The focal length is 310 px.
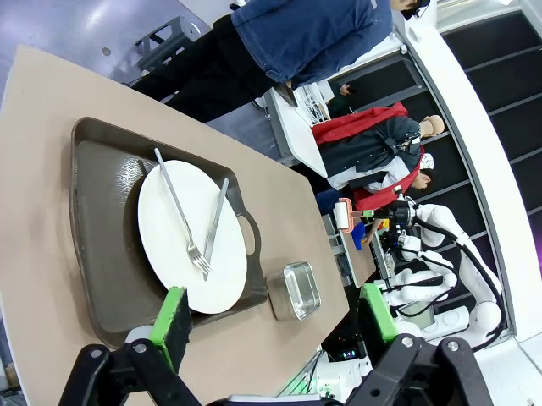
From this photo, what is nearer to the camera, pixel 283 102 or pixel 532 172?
pixel 283 102

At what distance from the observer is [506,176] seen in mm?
3557

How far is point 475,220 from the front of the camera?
3.98 metres

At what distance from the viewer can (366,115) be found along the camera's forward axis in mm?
2030

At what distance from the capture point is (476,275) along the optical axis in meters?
0.88

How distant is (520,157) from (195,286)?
4945mm

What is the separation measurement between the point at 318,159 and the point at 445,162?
3.52 metres

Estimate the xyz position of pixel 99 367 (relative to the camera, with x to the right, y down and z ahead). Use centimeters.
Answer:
(-6.3, 5.9, 9.1)

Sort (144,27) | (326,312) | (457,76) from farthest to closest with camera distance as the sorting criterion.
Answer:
(457,76), (144,27), (326,312)

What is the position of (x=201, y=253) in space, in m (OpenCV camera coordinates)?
(-0.111, 0.074, 0.490)

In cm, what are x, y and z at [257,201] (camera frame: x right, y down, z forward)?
(-3.1, -1.5, 77.8)

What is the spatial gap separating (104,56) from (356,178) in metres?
1.81

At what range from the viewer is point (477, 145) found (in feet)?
12.45

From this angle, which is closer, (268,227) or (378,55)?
(268,227)

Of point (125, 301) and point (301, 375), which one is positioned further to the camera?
point (301, 375)

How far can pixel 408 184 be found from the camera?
1.98 metres

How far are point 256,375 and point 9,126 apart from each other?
548mm

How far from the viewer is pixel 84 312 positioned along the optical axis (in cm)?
28.0

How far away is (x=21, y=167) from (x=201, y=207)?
31.4cm

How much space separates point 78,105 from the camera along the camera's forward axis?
35.8 centimetres

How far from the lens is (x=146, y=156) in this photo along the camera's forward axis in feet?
1.48

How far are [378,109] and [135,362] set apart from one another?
2.20m

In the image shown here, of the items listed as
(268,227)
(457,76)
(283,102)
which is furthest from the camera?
(457,76)
